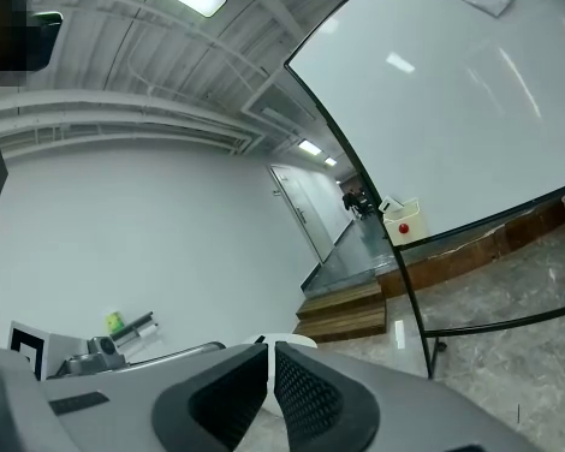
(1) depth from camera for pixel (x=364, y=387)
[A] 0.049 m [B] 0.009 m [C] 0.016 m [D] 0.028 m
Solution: [A] 0.049 m
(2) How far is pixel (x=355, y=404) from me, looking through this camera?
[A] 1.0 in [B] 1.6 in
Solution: [B] 1.6 in
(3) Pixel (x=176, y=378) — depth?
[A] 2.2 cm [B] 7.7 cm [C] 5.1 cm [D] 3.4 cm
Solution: [C] 5.1 cm
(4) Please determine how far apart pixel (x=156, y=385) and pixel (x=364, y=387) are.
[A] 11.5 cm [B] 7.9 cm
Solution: [B] 7.9 cm
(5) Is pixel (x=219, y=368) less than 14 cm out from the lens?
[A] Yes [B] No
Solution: [A] Yes
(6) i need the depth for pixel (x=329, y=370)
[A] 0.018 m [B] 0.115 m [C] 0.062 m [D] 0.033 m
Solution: [C] 0.062 m
